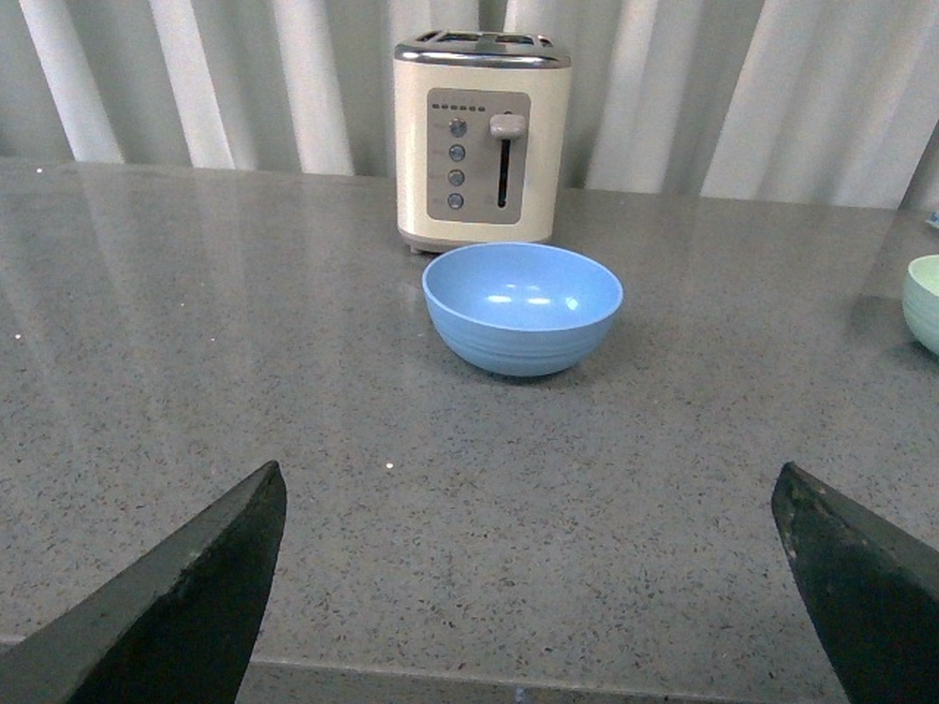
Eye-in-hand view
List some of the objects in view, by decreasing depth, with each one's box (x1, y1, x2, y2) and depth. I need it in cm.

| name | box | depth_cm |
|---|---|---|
| white curtain | [0, 0, 939, 210] | 71.5 |
| cream toaster | [393, 31, 571, 252] | 47.9 |
| blue bowl | [423, 242, 624, 377] | 45.2 |
| light green cup | [902, 255, 939, 355] | 42.6 |

